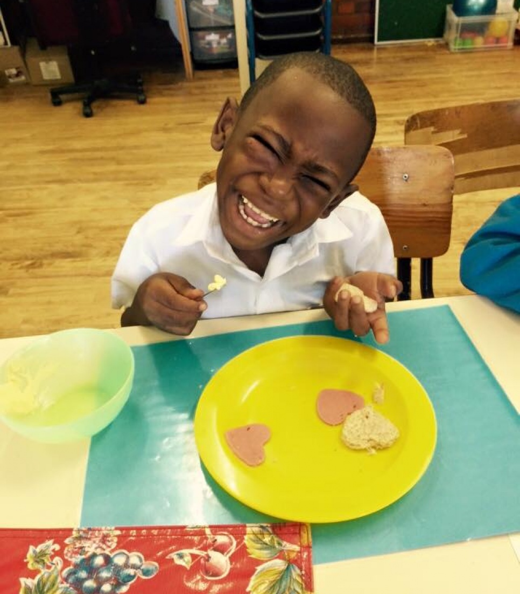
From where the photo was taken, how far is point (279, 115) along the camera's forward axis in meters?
0.77

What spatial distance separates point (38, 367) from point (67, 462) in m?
0.16

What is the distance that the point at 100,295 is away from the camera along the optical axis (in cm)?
217

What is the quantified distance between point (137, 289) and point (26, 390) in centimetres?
30

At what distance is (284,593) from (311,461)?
0.17 metres

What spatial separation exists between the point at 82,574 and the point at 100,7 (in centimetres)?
331

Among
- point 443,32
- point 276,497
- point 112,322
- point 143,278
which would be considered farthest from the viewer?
point 443,32

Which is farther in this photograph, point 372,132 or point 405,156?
point 405,156

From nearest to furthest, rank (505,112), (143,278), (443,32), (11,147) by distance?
(143,278) < (505,112) < (11,147) < (443,32)

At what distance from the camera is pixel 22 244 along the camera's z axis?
2.49 meters

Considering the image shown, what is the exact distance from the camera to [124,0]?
3.19m

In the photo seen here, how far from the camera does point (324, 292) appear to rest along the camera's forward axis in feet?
3.47

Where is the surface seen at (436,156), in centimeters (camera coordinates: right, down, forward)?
(38, -30, 115)

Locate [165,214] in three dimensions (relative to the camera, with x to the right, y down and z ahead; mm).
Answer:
(-184, -160, 1043)

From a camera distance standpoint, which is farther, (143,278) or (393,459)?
(143,278)

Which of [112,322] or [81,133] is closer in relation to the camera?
[112,322]

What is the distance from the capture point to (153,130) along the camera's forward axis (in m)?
3.37

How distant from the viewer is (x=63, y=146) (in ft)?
10.7

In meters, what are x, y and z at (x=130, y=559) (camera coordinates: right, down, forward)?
(-0.15, 0.30, 0.62)

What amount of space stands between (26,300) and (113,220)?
621 mm

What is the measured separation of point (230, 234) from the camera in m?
0.91

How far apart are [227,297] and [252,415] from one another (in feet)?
1.15

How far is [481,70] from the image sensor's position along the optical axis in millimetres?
3787
